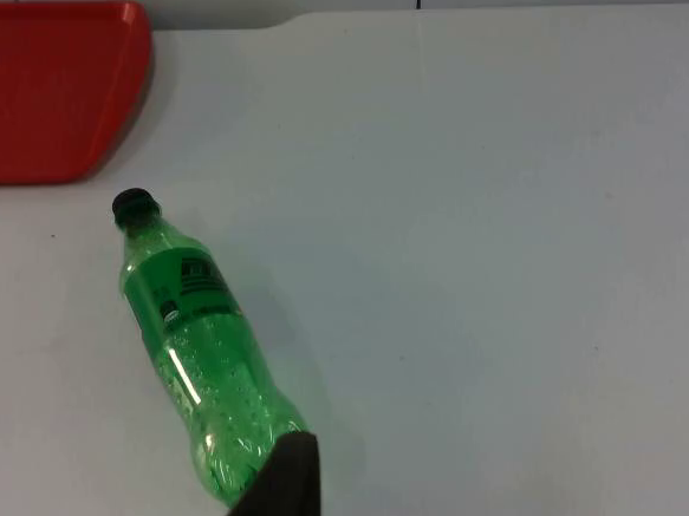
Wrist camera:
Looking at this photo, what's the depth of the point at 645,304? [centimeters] 48.2
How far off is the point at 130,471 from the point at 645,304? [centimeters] 34.4
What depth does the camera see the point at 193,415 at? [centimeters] 38.2
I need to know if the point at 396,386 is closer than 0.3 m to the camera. no
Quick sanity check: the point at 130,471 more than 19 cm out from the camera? yes
